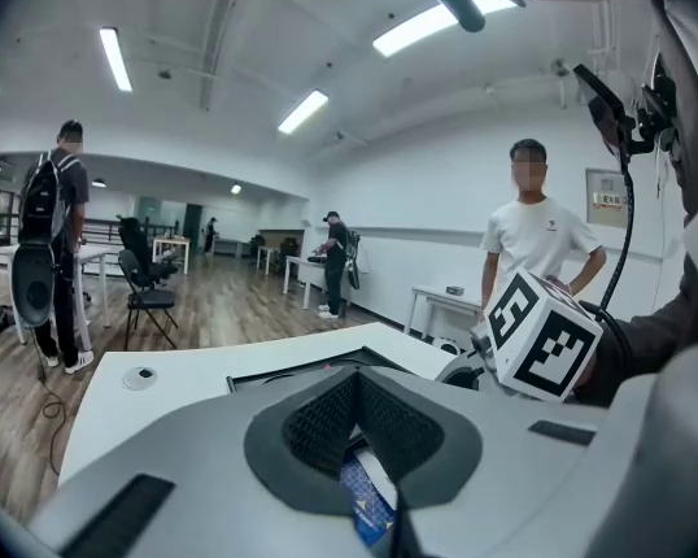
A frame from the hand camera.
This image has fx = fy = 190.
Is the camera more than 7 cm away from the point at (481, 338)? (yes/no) yes
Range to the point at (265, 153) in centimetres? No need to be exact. 353 cm
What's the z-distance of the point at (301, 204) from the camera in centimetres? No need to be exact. 527 cm
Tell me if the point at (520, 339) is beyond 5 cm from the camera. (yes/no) yes
